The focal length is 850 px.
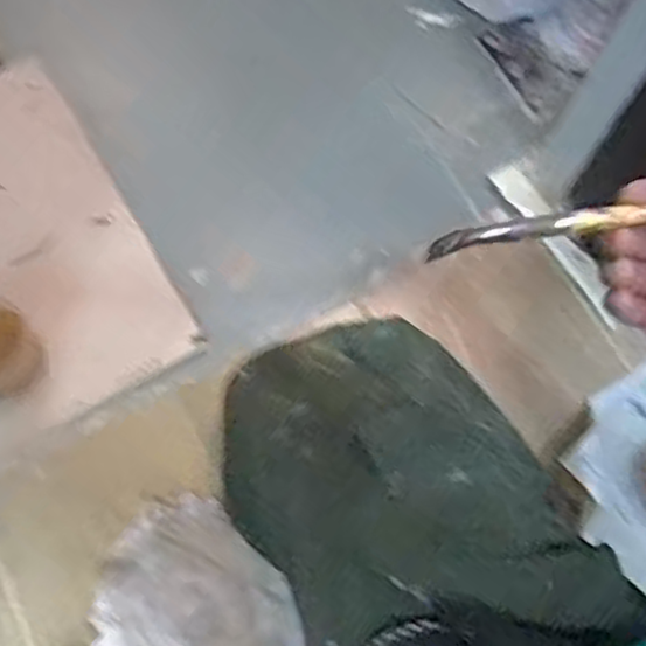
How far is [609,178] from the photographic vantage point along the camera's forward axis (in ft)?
2.948

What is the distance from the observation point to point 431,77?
37.71 inches

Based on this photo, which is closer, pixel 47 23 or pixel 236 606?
pixel 236 606

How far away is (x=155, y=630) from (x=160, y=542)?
7.0cm

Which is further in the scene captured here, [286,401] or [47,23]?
[47,23]

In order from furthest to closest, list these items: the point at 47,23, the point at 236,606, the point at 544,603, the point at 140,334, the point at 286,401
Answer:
the point at 47,23
the point at 140,334
the point at 236,606
the point at 286,401
the point at 544,603

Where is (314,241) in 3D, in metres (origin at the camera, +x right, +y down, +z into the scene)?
(-0.009, -0.088, 0.914)

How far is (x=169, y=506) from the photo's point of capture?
0.741 metres

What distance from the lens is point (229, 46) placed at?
3.157 feet

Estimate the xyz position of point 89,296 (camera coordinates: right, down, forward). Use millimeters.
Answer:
(-234, -27, 836)

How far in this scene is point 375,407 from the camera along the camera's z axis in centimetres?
59.9

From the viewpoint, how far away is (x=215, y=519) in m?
0.752

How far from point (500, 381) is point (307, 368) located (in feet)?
0.964

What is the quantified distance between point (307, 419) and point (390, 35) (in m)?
0.549

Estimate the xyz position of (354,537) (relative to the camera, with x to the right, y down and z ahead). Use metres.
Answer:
(0.020, 0.140, 0.559)

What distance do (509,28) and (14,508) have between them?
753 millimetres

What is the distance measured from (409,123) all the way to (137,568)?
0.540 m

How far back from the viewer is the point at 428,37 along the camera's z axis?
3.221 ft

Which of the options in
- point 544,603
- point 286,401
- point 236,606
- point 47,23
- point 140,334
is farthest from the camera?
point 47,23

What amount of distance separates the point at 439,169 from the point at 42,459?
19.92 inches

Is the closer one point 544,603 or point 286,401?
point 544,603

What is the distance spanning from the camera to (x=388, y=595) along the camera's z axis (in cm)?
52.5

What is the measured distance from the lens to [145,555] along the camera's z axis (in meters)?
0.723
